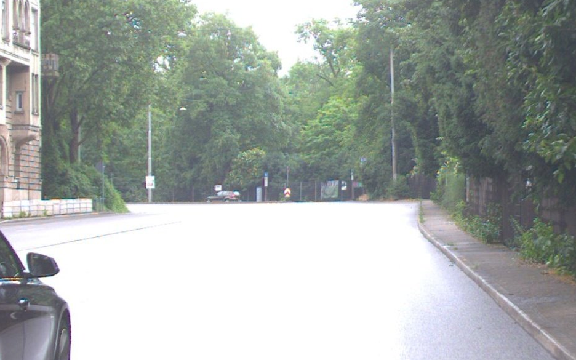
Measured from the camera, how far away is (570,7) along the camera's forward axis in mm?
20308

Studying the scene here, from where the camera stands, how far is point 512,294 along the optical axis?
26.3 meters

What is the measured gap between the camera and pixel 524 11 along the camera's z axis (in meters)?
23.1

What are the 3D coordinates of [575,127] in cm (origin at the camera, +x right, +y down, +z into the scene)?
(299, -55, 2179)

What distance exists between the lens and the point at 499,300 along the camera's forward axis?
2618 cm

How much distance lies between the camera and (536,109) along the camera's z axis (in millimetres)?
24967

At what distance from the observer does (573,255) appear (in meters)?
28.5

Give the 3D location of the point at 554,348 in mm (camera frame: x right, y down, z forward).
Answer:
(2404, 1510, 18910)

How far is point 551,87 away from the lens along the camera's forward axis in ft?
76.7

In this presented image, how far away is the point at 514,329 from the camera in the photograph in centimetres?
2117

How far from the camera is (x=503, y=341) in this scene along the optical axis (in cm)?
1958
